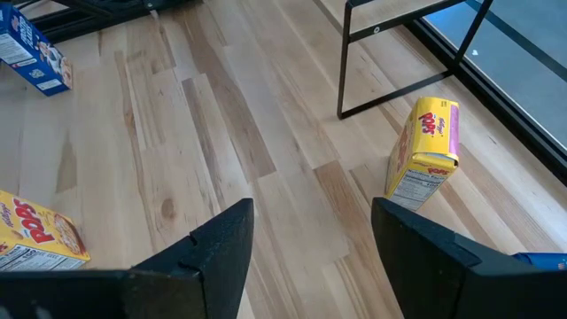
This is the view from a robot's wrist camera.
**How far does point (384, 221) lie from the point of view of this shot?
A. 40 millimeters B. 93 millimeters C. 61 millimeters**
B.

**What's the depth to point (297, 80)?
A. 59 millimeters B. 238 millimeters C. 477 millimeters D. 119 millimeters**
C.

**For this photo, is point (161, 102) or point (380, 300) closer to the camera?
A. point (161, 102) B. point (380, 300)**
B.

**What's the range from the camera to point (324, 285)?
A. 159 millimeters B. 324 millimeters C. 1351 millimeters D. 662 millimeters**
B.

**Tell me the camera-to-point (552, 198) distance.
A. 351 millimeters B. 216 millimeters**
A.

